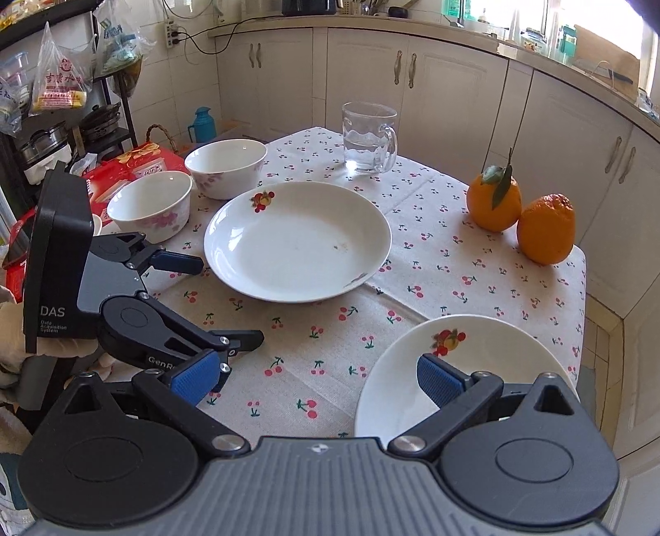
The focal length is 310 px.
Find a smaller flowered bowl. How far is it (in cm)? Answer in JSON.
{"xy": [152, 205], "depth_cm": 34.5}
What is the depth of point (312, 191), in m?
0.350
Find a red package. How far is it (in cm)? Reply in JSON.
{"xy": [106, 179], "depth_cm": 50.6}
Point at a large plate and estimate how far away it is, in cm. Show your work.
Pixel: (289, 243)
Opposite edges: (204, 242), (390, 242)
Span in pixels = 390 − 204 = 186 px
Physical span ≈ 17.6 cm
Distance = focal length × physical span / span in pixels = 310 × 17.6 / 186 = 29.3 cm
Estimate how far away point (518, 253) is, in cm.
33.5
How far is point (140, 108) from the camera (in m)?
1.283
